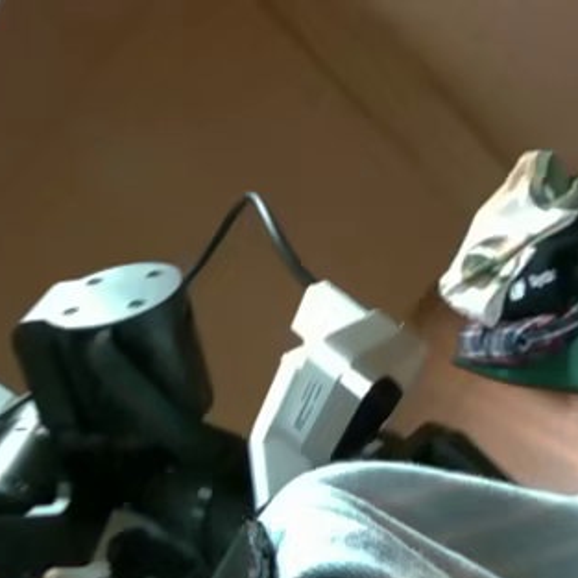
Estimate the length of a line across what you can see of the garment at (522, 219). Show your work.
Real span ≈ 19.3 cm
Edges: (454, 309), (562, 168)
Span in pixels = √((562 - 454)² + (309 - 168)²) = 178 px
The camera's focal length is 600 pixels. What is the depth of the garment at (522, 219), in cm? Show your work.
Distance from the camera = focal length × real span / span in pixels = 600 × 19.3 / 178 = 65.1 cm
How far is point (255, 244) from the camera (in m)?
0.944
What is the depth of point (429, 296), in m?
1.010
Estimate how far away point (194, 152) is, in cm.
91.6
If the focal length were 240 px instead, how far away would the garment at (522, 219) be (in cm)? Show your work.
Distance from the camera = focal length × real span / span in pixels = 240 × 19.3 / 178 = 26.0 cm
